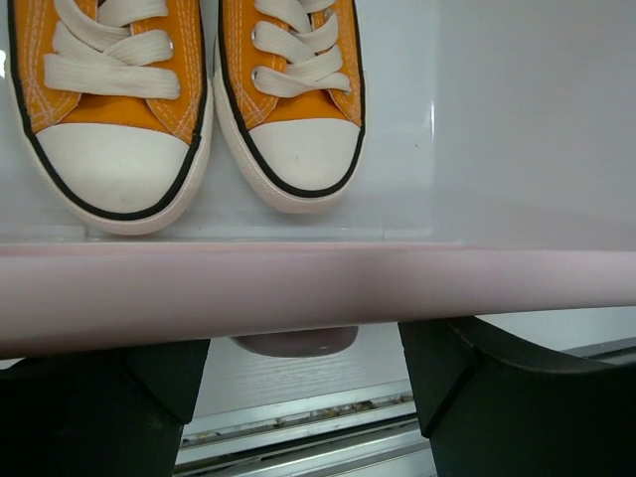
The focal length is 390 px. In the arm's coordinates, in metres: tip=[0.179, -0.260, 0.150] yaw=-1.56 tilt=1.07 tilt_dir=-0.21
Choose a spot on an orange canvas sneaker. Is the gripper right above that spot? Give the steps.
Orange canvas sneaker: pixel (137, 111)
Going straight down, the gripper lands at: (305, 286)
Error right in the picture ≈ -0.065 m
Error up in the picture ≈ 0.077 m
Picture right, in the arm's axes = (cos(yaw), sin(yaw)) = (cos(-1.56), sin(-1.56)) = (0.011, -1.000)
Picture up, in the arm's axes = (-sin(yaw), cos(yaw)) = (1.000, 0.011)
Move = error right × picture right + error up × picture up = -0.065 × (0.011, -1.000) + 0.077 × (1.000, 0.011) = (0.076, 0.066) m
Target = tip + move = (0.179, -0.260) + (0.076, 0.066) = (0.255, -0.194) m
Distance to move = √(0.076² + 0.066²) = 0.101 m
Lined up (within 0.02 m)? 0.101 ≥ 0.02, so no
